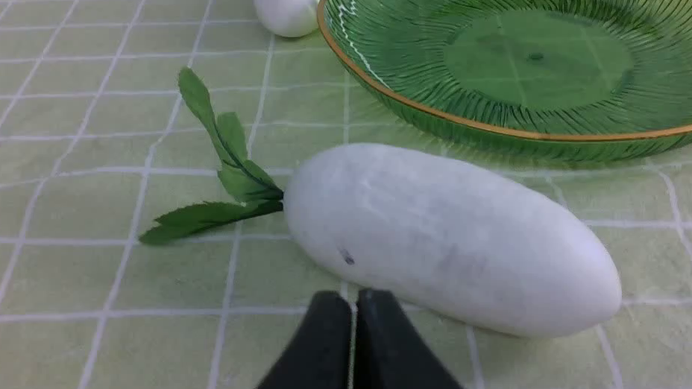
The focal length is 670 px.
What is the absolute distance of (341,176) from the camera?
0.839 feet

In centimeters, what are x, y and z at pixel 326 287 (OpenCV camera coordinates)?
(-0.8, 3.8, 27.3)

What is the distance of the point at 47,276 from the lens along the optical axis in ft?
0.92

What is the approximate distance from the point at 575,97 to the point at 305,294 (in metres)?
0.19

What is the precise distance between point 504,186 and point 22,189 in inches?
8.77

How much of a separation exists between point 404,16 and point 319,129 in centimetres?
11.4

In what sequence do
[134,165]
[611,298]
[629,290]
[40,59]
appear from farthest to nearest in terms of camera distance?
[40,59]
[134,165]
[629,290]
[611,298]

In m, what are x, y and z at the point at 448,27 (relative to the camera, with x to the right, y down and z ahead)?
(0.064, -0.103, 0.416)

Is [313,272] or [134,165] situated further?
[134,165]

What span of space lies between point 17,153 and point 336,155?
0.589 ft

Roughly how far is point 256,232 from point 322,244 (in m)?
0.05

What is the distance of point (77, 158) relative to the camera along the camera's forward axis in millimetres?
336

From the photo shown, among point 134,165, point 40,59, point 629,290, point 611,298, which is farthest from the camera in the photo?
point 40,59

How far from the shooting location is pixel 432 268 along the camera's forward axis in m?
0.24

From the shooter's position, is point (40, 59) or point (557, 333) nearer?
point (557, 333)

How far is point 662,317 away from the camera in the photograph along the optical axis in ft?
0.85

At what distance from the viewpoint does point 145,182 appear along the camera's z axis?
32.0cm

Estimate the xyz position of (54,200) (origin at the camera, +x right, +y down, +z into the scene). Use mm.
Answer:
(-135, 3, 313)

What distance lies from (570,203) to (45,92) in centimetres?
28.8

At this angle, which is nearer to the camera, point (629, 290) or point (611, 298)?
point (611, 298)

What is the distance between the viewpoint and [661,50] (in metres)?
0.39

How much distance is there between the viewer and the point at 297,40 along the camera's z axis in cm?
41.8

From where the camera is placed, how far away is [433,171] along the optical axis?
9.98 inches
